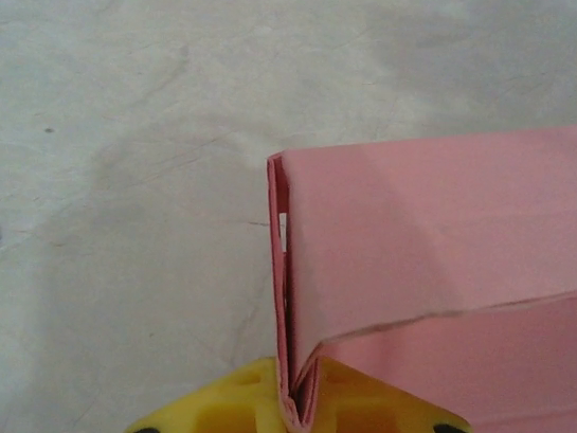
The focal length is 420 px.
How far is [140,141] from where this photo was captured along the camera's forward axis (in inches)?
8.75

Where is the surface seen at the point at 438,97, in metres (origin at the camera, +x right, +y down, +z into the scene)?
(0.093, -0.073, 0.257)

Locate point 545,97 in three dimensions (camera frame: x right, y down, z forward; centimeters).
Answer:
(16.4, -7.6, 26.4)

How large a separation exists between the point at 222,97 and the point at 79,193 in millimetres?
95

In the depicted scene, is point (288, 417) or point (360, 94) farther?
point (360, 94)

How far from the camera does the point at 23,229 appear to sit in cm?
19.0

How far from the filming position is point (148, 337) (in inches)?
6.57

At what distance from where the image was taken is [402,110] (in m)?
0.249

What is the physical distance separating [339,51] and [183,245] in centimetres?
16.9

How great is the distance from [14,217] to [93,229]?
0.038 m

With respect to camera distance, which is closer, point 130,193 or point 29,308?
point 29,308

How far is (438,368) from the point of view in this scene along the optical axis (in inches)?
5.86

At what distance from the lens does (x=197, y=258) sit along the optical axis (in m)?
0.187

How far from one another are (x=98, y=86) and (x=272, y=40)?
0.113 meters

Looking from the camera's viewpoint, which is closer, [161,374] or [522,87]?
[161,374]

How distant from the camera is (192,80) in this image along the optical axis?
0.820 feet

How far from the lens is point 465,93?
0.261m

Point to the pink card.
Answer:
(455, 247)
